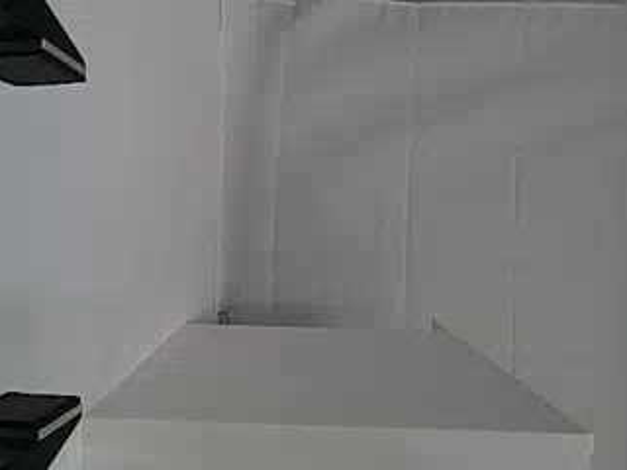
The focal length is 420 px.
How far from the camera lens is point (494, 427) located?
34.4 cm

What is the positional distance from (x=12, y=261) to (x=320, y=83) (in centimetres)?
76.7

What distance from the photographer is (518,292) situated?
0.932 m

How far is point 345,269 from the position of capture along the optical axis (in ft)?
2.998

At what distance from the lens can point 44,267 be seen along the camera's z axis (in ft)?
0.924

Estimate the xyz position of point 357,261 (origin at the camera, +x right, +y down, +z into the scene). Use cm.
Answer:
(9.2, 5.7, 91.5)

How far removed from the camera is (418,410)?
37.2 centimetres

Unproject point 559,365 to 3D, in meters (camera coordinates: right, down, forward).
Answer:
(0.527, 0.281, 0.937)

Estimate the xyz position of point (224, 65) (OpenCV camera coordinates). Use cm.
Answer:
(-19.2, -36.2, 89.3)

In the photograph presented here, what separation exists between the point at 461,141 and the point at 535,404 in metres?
0.649

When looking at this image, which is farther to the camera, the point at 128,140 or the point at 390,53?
the point at 390,53

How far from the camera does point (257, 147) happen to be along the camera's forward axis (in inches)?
35.42

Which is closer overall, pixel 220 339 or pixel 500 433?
pixel 500 433

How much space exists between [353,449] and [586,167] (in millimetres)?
876

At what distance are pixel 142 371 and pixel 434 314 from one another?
658 mm

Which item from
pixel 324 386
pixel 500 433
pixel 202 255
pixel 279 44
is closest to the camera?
pixel 500 433

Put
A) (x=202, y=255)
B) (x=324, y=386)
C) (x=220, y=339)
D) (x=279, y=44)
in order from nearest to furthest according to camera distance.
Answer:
(x=324, y=386), (x=220, y=339), (x=202, y=255), (x=279, y=44)

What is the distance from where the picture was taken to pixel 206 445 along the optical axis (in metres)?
0.331

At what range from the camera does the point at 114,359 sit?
0.393 metres

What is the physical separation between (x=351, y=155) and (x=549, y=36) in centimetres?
49.5

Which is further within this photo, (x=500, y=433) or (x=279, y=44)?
(x=279, y=44)

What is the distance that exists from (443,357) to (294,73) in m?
0.657

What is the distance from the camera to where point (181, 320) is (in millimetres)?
615
